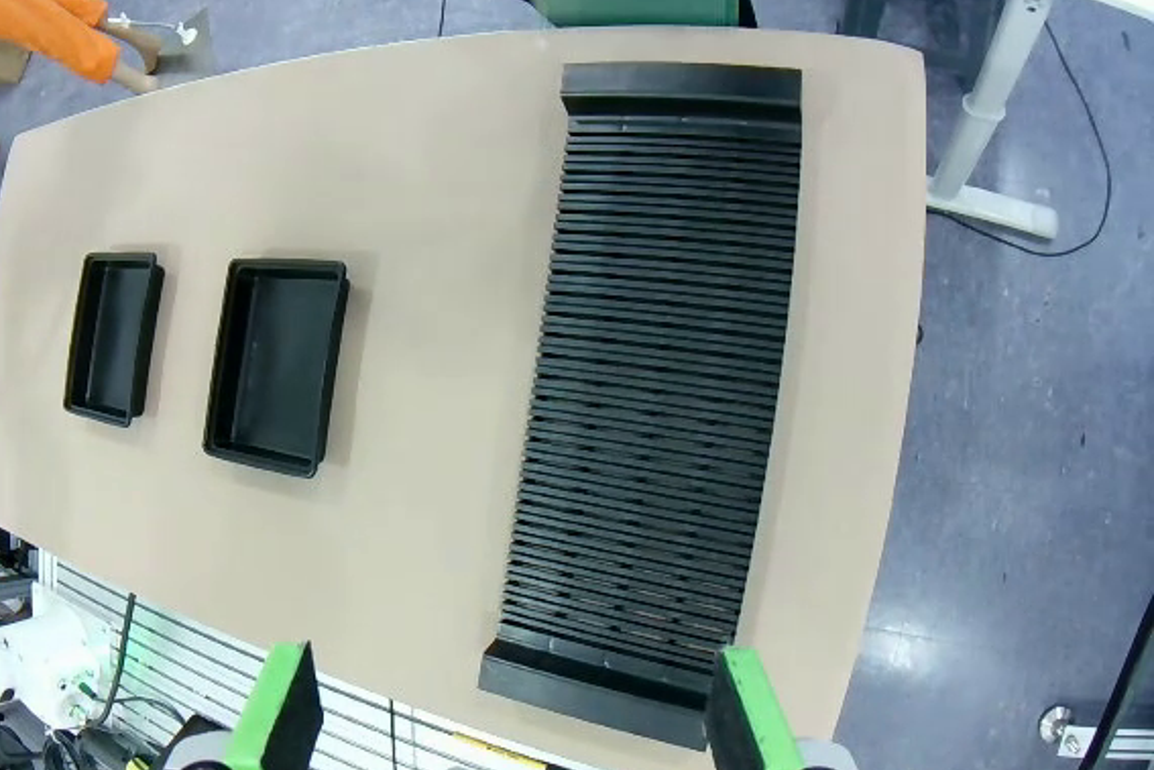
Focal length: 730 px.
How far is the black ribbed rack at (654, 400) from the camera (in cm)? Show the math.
Physical size ≈ 17.6 cm
Edge pixels: (536, 380), (774, 413)
Size in the image = √((774 − 536)² + (413 − 380)²) = 240 px
Distance from the camera = focal length × physical size / size in the image = 730 × 17.6 / 240 = 53.5 cm
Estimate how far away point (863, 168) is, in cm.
45.8
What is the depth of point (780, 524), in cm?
49.2
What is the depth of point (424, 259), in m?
0.60
